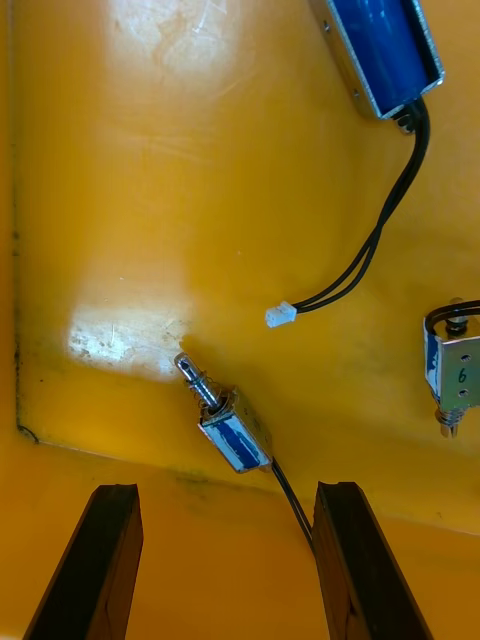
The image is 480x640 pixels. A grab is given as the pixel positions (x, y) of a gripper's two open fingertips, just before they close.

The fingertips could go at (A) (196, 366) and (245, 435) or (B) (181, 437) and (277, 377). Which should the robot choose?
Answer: B

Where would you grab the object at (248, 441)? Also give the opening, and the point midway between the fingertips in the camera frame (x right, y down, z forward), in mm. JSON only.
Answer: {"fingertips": [[179, 419], [269, 384]], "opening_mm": 39, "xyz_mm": [-3, 35, 147]}

